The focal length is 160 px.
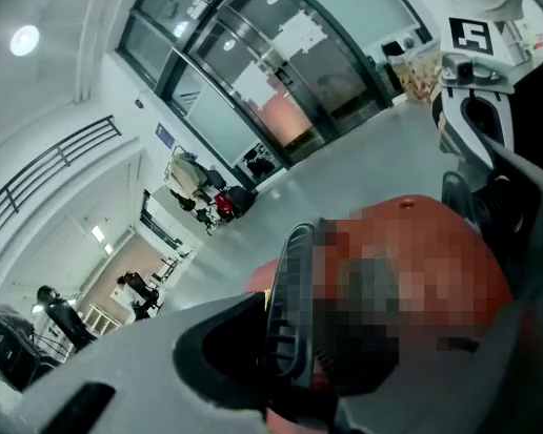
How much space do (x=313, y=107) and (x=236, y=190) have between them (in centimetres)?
164.9

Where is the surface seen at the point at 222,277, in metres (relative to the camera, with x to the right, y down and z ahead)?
(-0.441, 0.545, 1.349)

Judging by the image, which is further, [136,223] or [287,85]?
[136,223]

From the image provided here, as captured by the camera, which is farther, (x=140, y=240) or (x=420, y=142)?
(x=140, y=240)

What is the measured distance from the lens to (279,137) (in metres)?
2.22

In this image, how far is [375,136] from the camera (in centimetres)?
119.8

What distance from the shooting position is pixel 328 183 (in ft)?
3.96

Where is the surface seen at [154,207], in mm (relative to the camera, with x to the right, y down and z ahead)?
(-2784, -220, 3330)

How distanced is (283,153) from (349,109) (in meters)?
1.15

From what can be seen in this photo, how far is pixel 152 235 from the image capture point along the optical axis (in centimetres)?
631.2

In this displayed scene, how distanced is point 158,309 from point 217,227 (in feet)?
7.56

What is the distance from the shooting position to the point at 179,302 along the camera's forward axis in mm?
1733

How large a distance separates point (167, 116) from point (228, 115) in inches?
44.97

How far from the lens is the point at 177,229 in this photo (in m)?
3.61

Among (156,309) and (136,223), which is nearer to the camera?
(156,309)

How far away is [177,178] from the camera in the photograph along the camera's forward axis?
92.93 inches

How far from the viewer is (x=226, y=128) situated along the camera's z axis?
7.796 feet
